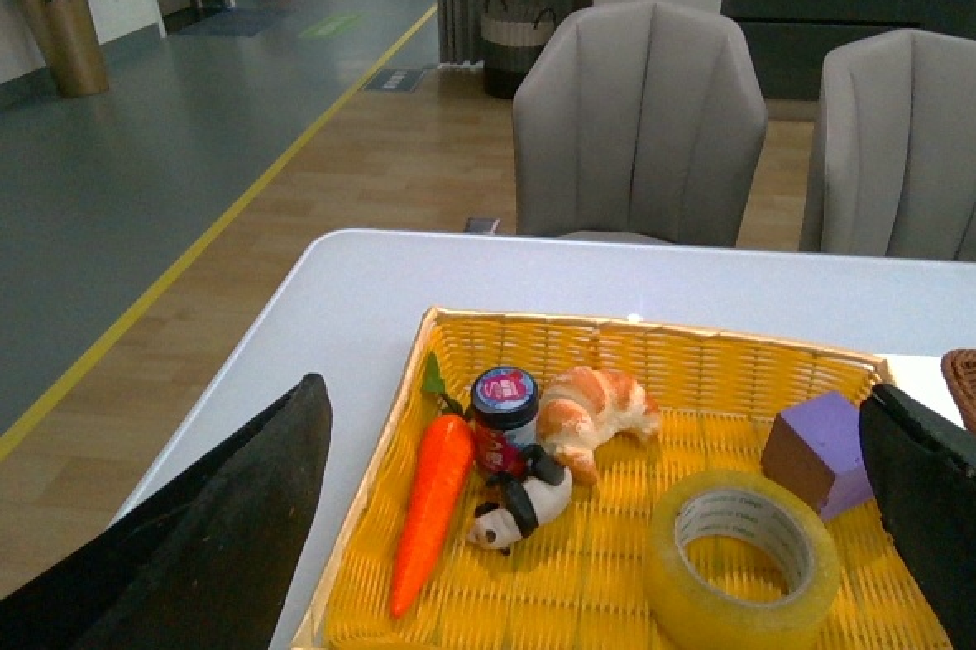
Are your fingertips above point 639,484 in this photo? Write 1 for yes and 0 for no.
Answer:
1
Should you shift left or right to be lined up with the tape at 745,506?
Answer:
Right
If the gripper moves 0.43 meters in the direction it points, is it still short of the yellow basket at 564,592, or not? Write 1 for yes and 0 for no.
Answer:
0
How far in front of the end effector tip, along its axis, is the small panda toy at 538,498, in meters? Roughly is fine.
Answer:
~0.23 meters
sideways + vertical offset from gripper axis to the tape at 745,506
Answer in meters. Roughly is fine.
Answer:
0.14 meters right / 0.29 meters down
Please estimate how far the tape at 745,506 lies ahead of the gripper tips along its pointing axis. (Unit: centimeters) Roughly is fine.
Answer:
~22 centimeters
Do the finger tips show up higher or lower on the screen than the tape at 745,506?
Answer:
Higher
